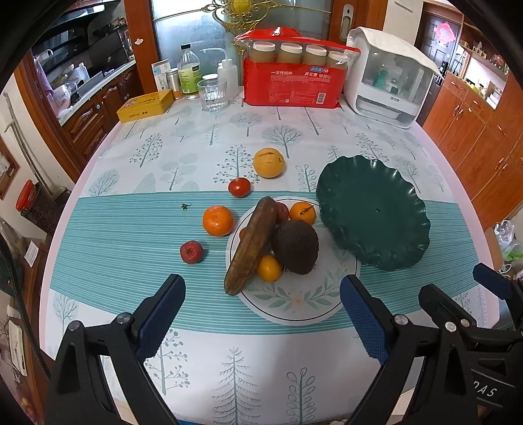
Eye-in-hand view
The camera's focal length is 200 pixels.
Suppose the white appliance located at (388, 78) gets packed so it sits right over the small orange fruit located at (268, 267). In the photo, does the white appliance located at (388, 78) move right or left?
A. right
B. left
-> B. left
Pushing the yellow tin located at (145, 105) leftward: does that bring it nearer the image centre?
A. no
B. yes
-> A. no
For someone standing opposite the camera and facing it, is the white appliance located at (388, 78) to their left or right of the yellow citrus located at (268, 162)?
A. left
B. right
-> A. left
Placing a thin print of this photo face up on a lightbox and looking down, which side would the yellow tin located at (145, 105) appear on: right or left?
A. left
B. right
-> A. left
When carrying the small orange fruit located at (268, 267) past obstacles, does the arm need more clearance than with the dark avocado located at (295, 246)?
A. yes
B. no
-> B. no
